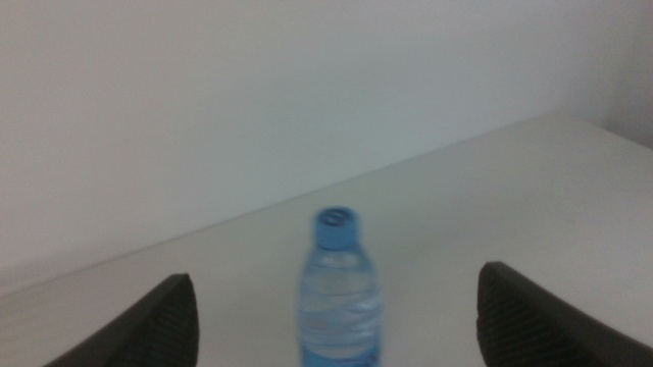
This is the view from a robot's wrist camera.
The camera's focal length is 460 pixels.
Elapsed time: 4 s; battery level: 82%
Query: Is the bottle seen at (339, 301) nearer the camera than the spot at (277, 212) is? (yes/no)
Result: yes
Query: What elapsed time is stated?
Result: The stated elapsed time is 4 s.
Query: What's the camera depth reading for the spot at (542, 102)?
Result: 75.3 centimeters.
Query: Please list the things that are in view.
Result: A blue bottle, a pale flat surface, a plain pale wall and two dark gripper fingers are in view.
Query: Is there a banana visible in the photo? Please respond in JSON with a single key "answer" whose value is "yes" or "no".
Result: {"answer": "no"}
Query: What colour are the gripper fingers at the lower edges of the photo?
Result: Black or very dark
